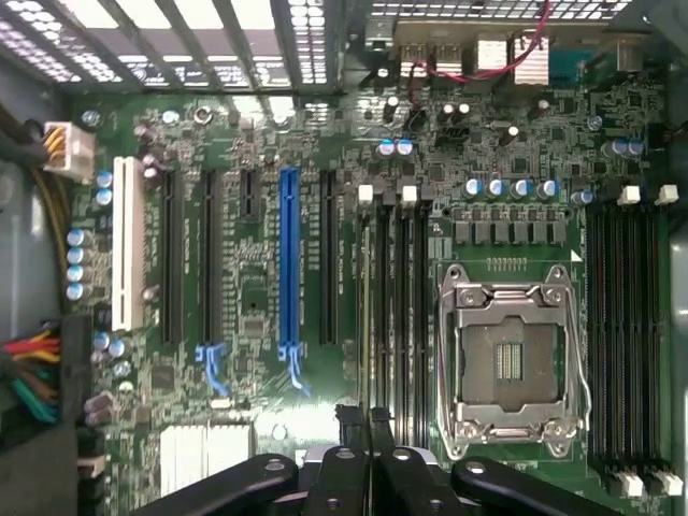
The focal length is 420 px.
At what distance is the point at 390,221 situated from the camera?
22.3 centimetres

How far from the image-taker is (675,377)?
0.738ft

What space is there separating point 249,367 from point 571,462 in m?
0.179

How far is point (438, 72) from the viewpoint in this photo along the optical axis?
0.695 feet

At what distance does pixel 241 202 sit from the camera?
0.220 m

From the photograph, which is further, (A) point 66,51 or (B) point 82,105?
(B) point 82,105

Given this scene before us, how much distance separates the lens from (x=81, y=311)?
0.719ft

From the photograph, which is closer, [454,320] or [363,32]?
[363,32]

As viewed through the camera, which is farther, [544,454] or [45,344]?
[544,454]

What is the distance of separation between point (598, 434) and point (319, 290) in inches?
6.56

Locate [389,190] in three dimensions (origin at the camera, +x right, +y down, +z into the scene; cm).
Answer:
(2.3, -3.5, 20.6)

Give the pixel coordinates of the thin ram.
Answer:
[366,323]

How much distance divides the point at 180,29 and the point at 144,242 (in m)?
0.105

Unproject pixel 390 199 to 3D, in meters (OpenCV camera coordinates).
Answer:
(0.023, -0.031, 0.206)

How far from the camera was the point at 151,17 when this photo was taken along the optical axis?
160mm

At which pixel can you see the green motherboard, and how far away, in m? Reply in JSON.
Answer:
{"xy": [258, 270], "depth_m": 0.223}

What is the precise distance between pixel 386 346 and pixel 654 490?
0.495ft

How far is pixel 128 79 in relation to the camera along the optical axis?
208 mm

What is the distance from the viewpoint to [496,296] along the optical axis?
22.1 cm
